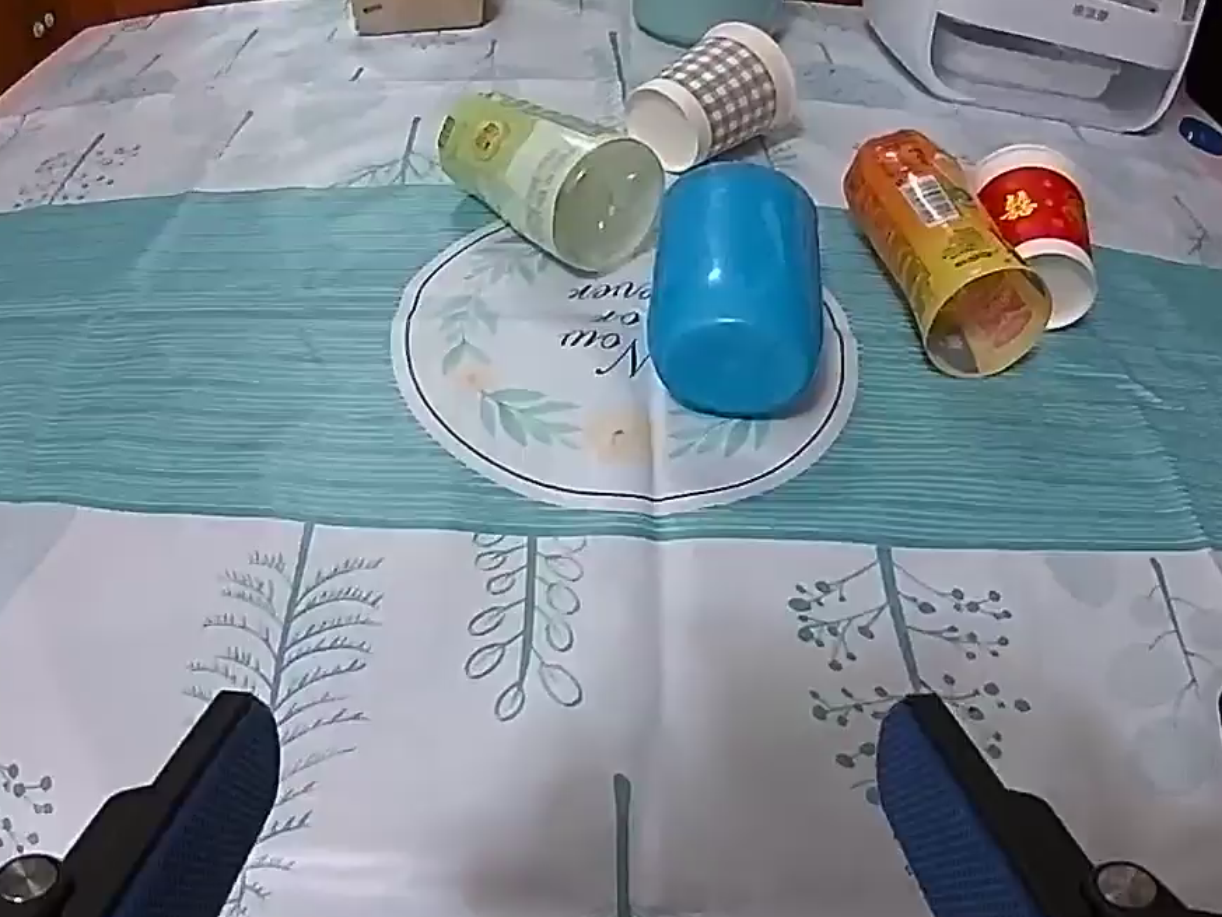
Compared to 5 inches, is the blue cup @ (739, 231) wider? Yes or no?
No.

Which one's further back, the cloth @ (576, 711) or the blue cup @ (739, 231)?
blue cup

